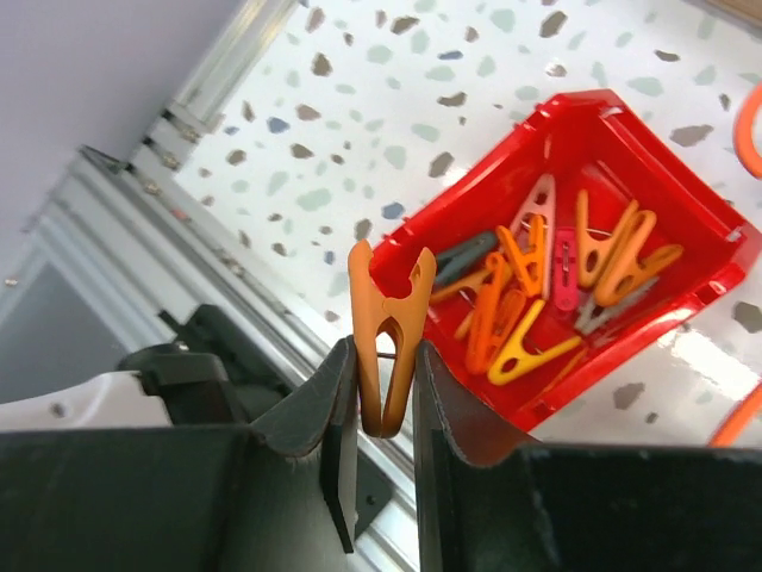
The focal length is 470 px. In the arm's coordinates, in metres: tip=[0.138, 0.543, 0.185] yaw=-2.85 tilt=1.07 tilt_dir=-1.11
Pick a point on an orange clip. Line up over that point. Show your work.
Orange clip: pixel (395, 316)
Spot straight below the gripper: (386, 349)
Error right in the image ≈ 0.005 m
Error up in the image ≈ 0.010 m
Image right, in the arm's axes = (cos(yaw), sin(yaw)) = (cos(-2.85), sin(-2.85)) = (-0.958, -0.287)
Image up, in the arm's axes = (-sin(yaw), cos(yaw)) = (0.287, -0.958)
Move = error right × image right + error up × image up = 0.005 × (-0.958, -0.287) + 0.010 × (0.287, -0.958) = (-0.002, -0.011) m
Goal = tip + move = (0.138, 0.543) + (-0.002, -0.011) = (0.136, 0.532) m
Length of the move = √((-0.002)² + (-0.011)²) = 0.011 m
Lined up already (within 0.02 m)? 0.011 < 0.02, so yes
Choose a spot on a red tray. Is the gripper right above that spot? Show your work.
Red tray: pixel (604, 151)
Spot straight below the gripper: (386, 349)
Error right in the image ≈ 0.089 m
Error up in the image ≈ 0.118 m
Image right, in the arm's axes = (cos(yaw), sin(yaw)) = (cos(-2.85), sin(-2.85)) = (-0.958, -0.287)
Image up, in the arm's axes = (-sin(yaw), cos(yaw)) = (0.287, -0.958)
Move = error right × image right + error up × image up = 0.089 × (-0.958, -0.287) + 0.118 × (0.287, -0.958) = (-0.051, -0.139) m
Goal = tip + move = (0.138, 0.543) + (-0.051, -0.139) = (0.087, 0.404) m
Length of the move = √((-0.051)² + (-0.139)²) = 0.148 m
Lined up (within 0.02 m)? 0.148 ≥ 0.02, so no
